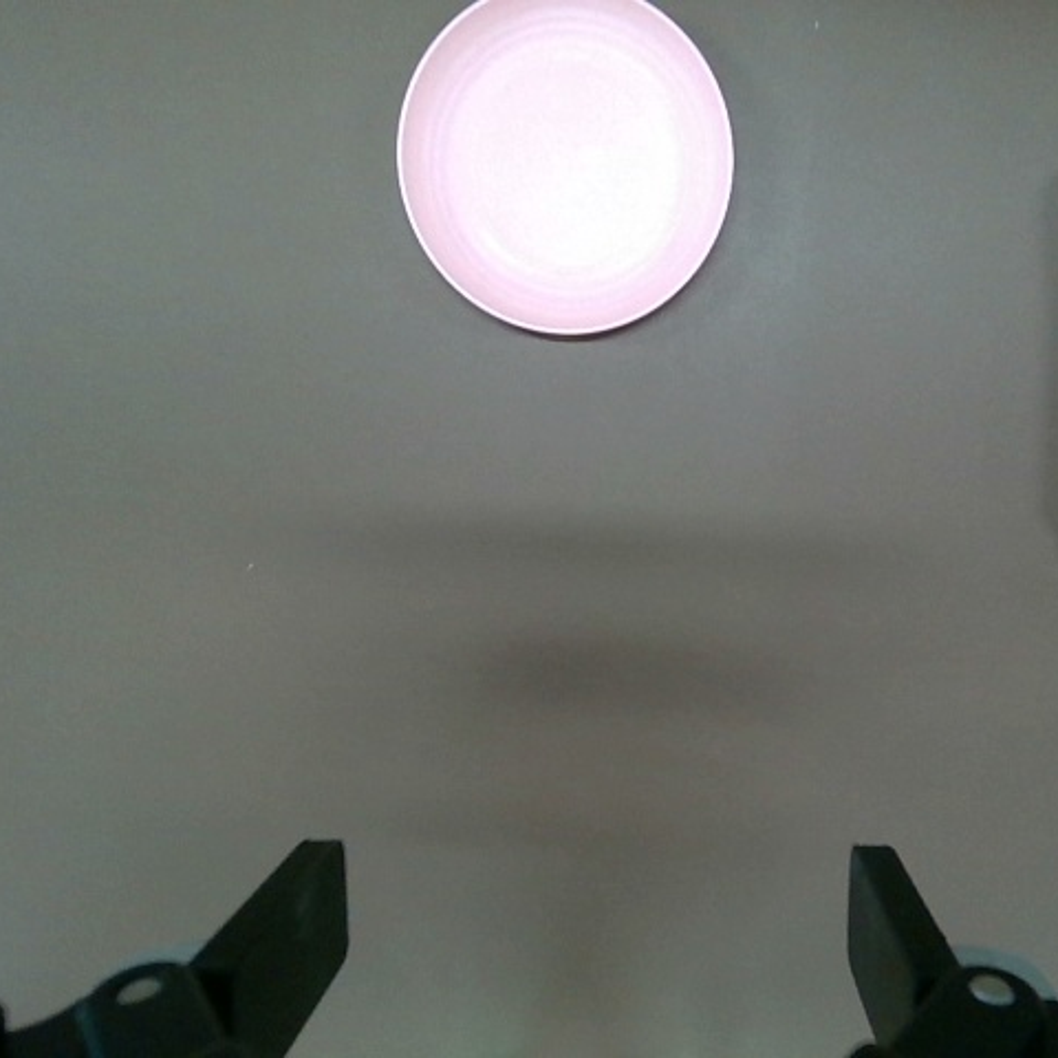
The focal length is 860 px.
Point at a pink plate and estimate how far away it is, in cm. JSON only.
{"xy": [563, 126], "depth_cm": 51.1}
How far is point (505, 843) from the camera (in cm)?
61.6
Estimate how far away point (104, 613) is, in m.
0.579
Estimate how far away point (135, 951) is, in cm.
63.3
